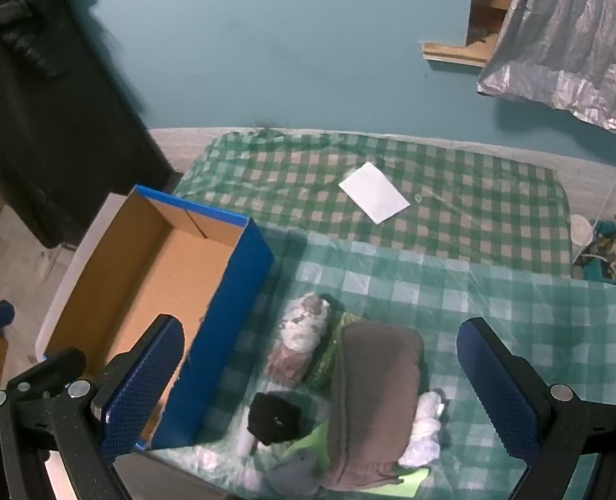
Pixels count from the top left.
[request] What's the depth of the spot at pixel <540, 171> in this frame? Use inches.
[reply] 32.4 in.
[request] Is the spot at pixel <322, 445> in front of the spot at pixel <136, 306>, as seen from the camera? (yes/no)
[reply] yes
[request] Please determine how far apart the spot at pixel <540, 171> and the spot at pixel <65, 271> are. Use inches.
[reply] It's about 84.5 in.
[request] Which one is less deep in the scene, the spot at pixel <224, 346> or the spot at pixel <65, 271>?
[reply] The spot at pixel <224, 346>, by the look of it.
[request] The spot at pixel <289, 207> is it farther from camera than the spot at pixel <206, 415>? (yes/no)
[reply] yes
